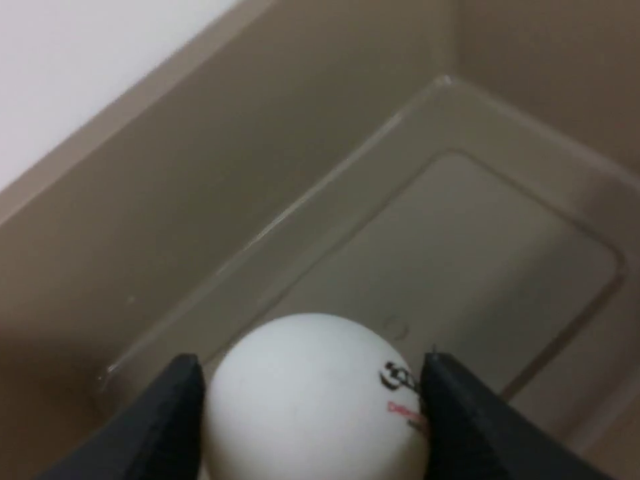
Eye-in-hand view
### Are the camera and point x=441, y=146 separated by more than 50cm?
no

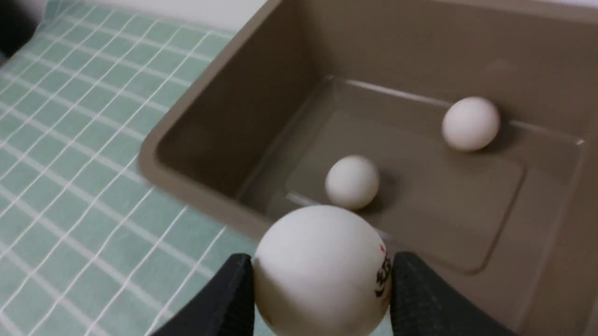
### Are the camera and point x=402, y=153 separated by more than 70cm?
no

